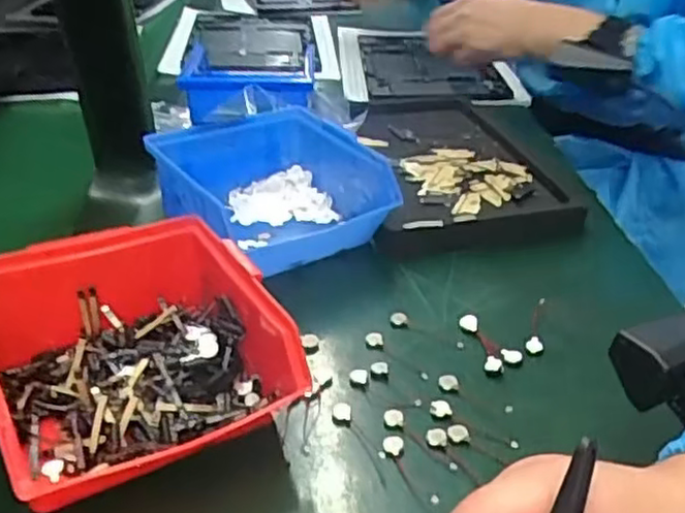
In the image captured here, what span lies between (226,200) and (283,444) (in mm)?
238

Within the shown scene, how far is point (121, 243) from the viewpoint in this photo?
380mm

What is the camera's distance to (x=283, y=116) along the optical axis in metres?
0.53

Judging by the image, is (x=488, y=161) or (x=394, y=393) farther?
(x=488, y=161)

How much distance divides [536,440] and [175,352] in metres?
0.18

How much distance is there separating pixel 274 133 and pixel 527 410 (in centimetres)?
28.0

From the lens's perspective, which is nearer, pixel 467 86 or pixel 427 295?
pixel 427 295

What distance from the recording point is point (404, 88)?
2.454ft

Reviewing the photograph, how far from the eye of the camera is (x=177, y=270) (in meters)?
0.40

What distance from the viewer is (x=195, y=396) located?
1.109 ft

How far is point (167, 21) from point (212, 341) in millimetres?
717

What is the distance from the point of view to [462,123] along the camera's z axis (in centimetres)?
64.7

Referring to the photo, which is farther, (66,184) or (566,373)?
(66,184)

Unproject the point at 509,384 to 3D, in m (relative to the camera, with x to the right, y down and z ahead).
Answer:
(0.089, 0.068, 0.375)

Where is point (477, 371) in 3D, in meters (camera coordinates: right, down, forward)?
(0.073, 0.062, 0.383)

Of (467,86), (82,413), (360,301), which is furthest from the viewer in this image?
(467,86)

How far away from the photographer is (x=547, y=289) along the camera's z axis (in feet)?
1.43

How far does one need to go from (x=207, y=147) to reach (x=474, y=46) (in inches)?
10.86

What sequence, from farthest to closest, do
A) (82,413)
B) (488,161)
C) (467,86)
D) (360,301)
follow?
(467,86), (488,161), (360,301), (82,413)

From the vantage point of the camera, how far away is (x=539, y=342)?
39.9 cm

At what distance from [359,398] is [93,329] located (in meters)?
0.14

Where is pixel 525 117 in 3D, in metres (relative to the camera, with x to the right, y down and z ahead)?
(0.180, -0.137, 0.696)

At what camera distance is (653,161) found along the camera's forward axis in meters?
0.73
